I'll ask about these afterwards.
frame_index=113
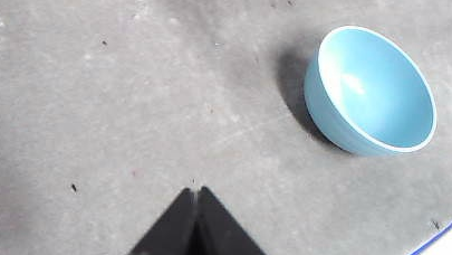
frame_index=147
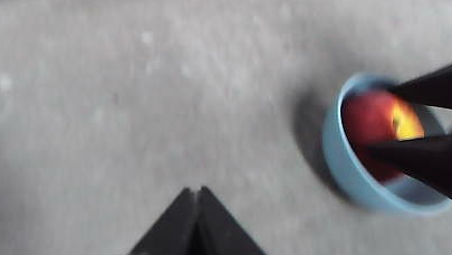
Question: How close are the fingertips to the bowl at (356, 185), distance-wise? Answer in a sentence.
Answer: The distance from the fingertips to the bowl at (356, 185) is 30.9 cm.

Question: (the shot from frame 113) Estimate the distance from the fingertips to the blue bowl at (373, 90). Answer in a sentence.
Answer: The gap between the jaw tips and the blue bowl at (373, 90) is about 40.6 cm.

